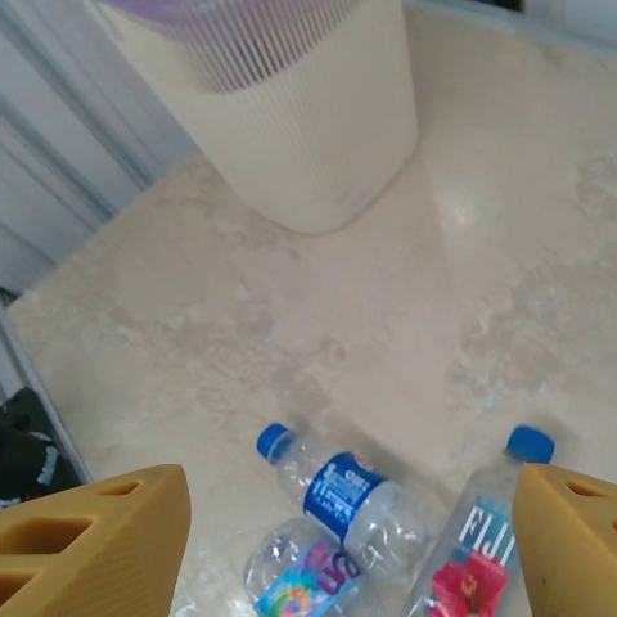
Q1. Distance between end-effector fingertips and the blue-labelled bottle at x=364, y=494? Measure in centimetres. A rough figure will do. Number only.
A1. 27

Q2. Looking down the gripper's axis, how far ahead of the tips is the Fiji bottle at x=480, y=559? Measure in centimetres. A rough figure will do. Number only.
A2. 14

Q3. As viewed from the wrist camera, by how much is the Fiji bottle at x=480, y=559 above or below the gripper's line? Measure in centimetres. A rough figure will do. Number only. Positive means up.
A3. -20

Q4. Check: the Fiji bottle at x=480, y=559 lies to the left of the end effector? Answer yes or no.
A4. No.

